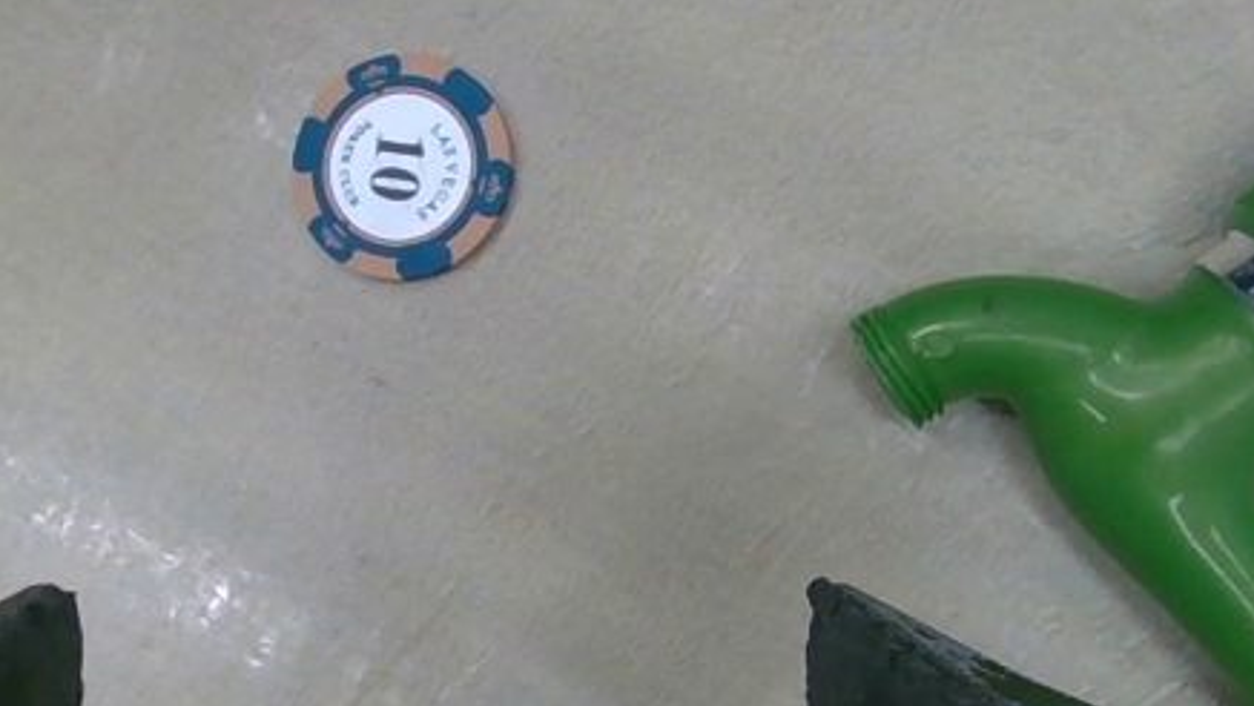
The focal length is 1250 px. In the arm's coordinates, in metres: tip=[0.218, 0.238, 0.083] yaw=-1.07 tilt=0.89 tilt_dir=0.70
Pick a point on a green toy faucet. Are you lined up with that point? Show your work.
Green toy faucet: at (1198, 417)
Spot straight below the gripper: (544, 577)
Gap right in the image: about 0.096 m
Gap up in the image: about 0.025 m
Image right, in the arm's axes = (cos(yaw), sin(yaw)) = (cos(-1.07), sin(-1.07)) = (0.480, -0.877)
Image up, in the arm's axes = (-sin(yaw), cos(yaw)) = (0.877, 0.480)
Move = gap right * image right + gap up * image up = 0.096 * (0.480, -0.877) + 0.025 * (0.877, 0.480) = (0.068, -0.072) m
Target = tip + move = (0.218, 0.238) + (0.068, -0.072) = (0.286, 0.166) m
Distance to move = sqrt(0.068^2 + (-0.072)^2) = 0.099 m
Lined up (within 0.02 m)? 0.099 >= 0.02, so no
